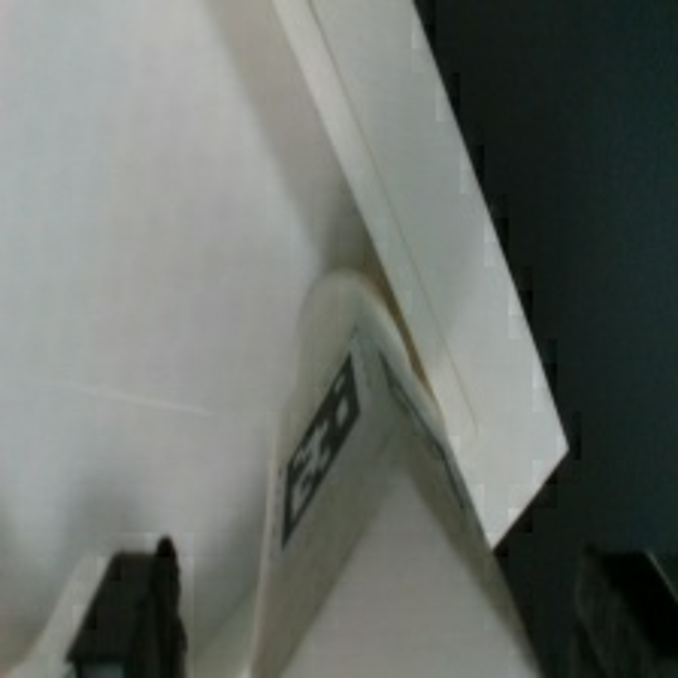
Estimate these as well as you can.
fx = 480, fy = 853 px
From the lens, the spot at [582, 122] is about 15.6 cm away.
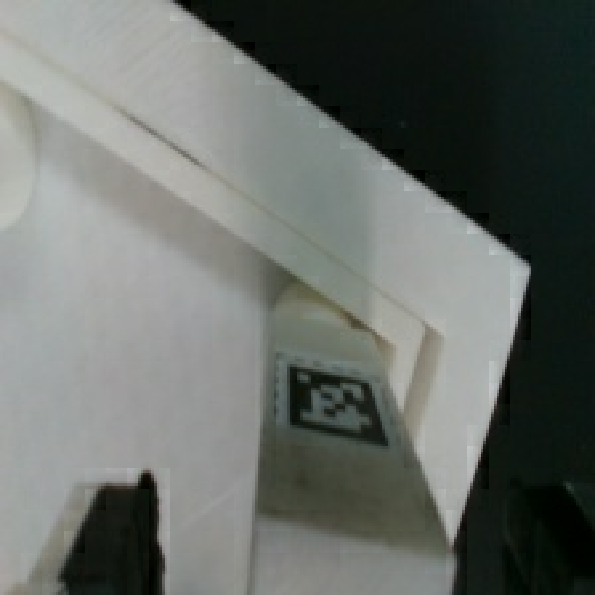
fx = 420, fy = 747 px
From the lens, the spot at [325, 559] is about 6.4 cm away.
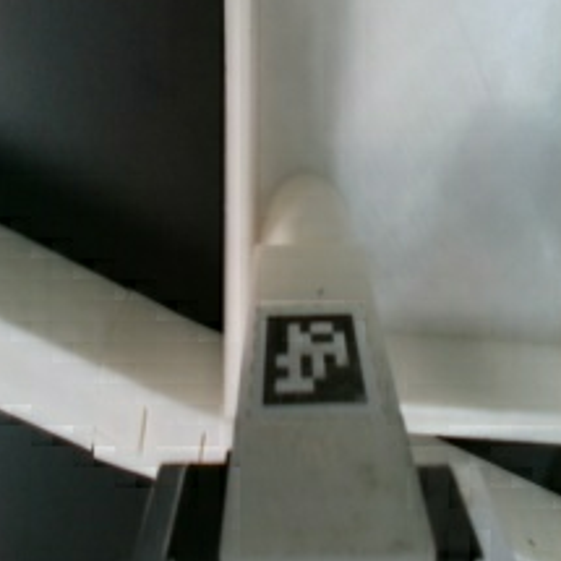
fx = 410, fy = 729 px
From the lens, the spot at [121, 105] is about 13.6 cm away.
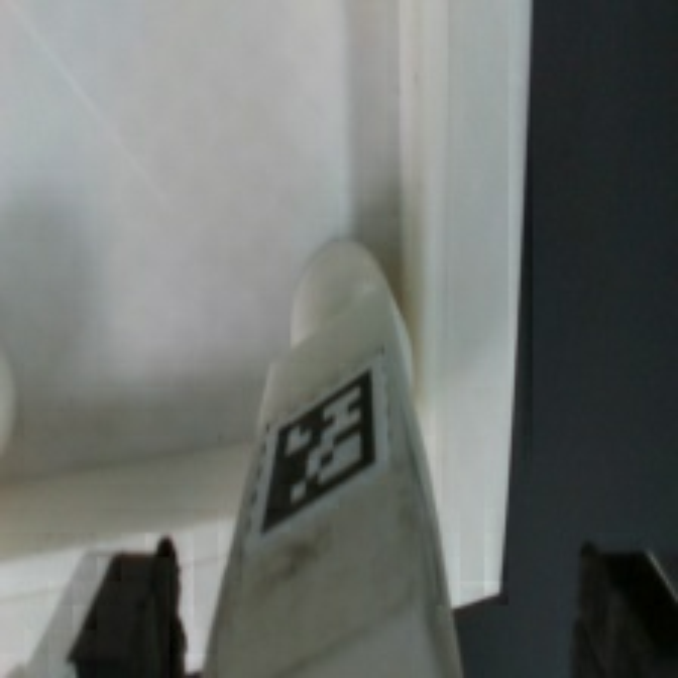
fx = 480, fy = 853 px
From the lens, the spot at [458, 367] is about 13.3 cm away.
